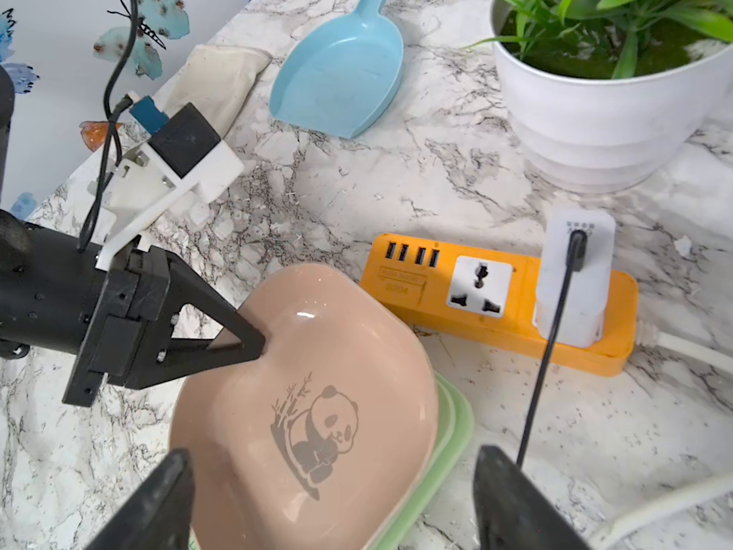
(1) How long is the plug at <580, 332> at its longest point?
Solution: around 6.7 centimeters
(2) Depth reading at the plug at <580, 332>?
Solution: That's 21.4 centimeters.
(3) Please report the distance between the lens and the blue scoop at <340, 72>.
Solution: I'd say 45.2 centimeters.
